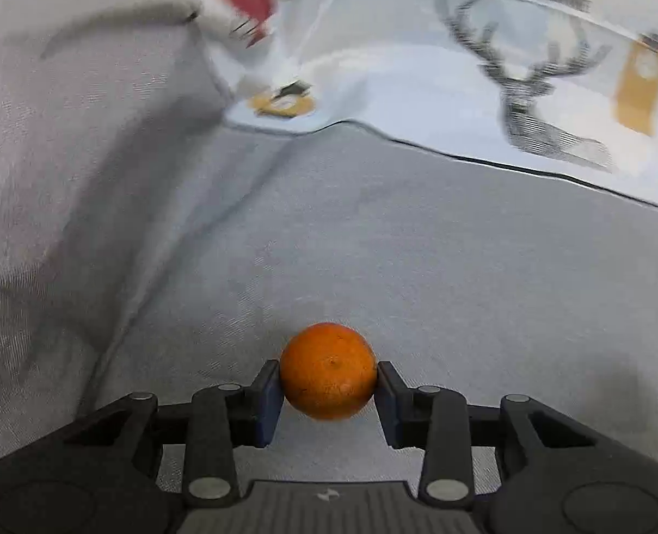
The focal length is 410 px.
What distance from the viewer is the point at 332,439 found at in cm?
19.6

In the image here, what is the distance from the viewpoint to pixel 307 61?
0.39 meters

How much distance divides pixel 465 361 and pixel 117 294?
0.694 ft

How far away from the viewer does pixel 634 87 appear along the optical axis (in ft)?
1.09

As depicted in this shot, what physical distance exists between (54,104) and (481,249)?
266mm

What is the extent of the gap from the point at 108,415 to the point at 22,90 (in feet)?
0.47

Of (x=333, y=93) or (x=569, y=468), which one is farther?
(x=333, y=93)

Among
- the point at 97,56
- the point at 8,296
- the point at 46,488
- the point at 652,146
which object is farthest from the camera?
the point at 652,146

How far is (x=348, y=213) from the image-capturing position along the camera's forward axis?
27.2cm

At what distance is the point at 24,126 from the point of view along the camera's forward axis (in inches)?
4.90

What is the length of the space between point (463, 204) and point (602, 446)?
241 millimetres

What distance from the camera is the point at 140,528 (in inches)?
1.84

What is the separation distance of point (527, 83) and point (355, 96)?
19.7 centimetres

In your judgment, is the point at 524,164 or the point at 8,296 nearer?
the point at 8,296

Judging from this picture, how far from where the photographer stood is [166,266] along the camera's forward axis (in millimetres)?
253

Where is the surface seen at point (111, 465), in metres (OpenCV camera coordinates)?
(-0.040, 0.037, 0.061)

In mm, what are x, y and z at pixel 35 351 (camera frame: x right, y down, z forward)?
(-135, 38, 148)

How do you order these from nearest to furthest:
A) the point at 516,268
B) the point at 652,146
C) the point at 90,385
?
the point at 90,385 < the point at 516,268 < the point at 652,146

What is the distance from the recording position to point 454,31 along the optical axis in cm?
35.7

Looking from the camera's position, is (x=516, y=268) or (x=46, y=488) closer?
(x=46, y=488)

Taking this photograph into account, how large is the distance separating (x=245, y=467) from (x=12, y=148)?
0.18 m

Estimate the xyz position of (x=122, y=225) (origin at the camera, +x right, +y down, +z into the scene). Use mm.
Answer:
(-117, -24, 208)

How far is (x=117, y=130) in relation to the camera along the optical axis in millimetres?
171
